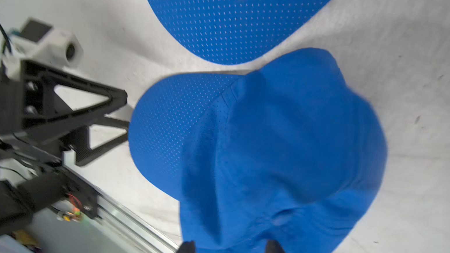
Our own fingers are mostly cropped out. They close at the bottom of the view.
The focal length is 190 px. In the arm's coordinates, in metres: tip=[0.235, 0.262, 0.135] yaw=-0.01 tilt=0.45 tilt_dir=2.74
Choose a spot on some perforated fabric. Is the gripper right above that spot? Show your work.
Perforated fabric: pixel (230, 11)
Spot straight below the gripper: (278, 159)
Offset right in the picture ≈ -0.046 m
Offset up in the picture ≈ 0.126 m
Picture right, in the arm's axes = (cos(yaw), sin(yaw)) = (cos(-0.01), sin(-0.01)) = (1.000, -0.010)
Picture up, in the arm's axes = (-sin(yaw), cos(yaw)) = (0.010, 1.000)
Move = offset right * picture right + offset up * picture up = -0.046 * (1.000, -0.010) + 0.126 * (0.010, 1.000) = (-0.045, 0.126) m
Target = tip + move = (0.235, 0.262) + (-0.045, 0.126) = (0.190, 0.388) m
Distance to move = sqrt((-0.045)^2 + 0.126^2) = 0.134 m
Lined up (within 0.02 m)? 0.134 >= 0.02, so no
